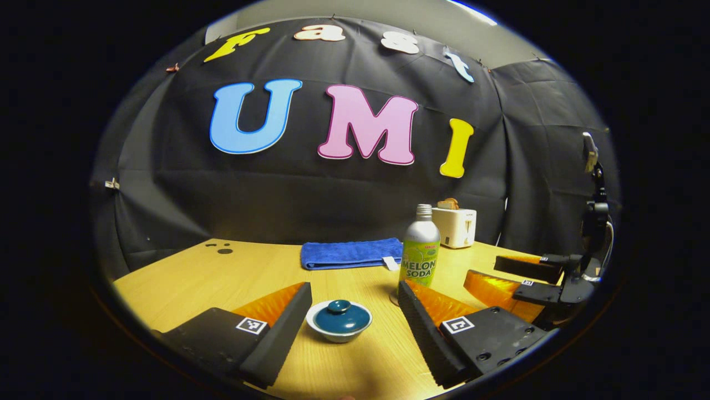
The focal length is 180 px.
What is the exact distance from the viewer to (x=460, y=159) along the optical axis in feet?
2.28

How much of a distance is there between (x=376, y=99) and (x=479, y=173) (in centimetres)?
62.7

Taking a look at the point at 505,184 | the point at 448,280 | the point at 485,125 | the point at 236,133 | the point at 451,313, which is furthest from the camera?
the point at 505,184

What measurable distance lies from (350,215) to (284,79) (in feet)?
2.12

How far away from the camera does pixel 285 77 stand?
1.516ft

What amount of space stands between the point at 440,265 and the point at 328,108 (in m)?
0.69

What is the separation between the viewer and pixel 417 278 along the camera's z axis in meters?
0.26

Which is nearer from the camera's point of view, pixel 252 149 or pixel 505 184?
pixel 252 149

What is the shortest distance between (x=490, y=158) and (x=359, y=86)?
0.75 metres

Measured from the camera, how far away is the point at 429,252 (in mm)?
255

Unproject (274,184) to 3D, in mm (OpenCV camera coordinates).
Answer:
(-276, -76, 570)

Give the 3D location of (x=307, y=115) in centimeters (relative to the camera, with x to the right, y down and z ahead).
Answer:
(-15.9, -34.5, 53.0)

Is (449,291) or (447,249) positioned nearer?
(449,291)

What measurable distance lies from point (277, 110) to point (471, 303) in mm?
797

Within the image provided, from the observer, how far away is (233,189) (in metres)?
0.53

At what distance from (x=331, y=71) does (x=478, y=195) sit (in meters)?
0.92

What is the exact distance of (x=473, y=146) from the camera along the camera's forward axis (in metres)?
0.68

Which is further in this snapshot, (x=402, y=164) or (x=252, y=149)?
(x=402, y=164)

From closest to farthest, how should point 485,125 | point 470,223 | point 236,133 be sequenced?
point 236,133 < point 470,223 < point 485,125

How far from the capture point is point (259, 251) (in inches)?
21.70

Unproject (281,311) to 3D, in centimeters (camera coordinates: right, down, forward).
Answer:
(-4.6, 7.9, 8.7)

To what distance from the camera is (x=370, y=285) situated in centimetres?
36.7

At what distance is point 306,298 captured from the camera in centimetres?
12.5
